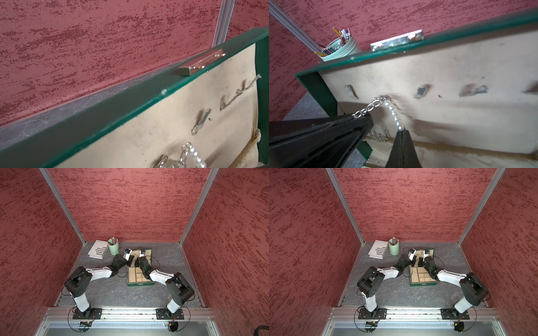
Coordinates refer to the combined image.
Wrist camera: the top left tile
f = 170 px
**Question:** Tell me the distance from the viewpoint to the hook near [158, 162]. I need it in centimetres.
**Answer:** 9.7

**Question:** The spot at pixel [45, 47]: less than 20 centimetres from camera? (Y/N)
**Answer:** N

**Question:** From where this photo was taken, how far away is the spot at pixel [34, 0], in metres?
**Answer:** 0.340

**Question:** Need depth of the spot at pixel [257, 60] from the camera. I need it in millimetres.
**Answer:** 158

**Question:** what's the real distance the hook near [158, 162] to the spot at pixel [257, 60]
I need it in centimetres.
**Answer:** 14.6

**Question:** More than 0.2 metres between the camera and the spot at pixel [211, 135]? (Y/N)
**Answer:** N

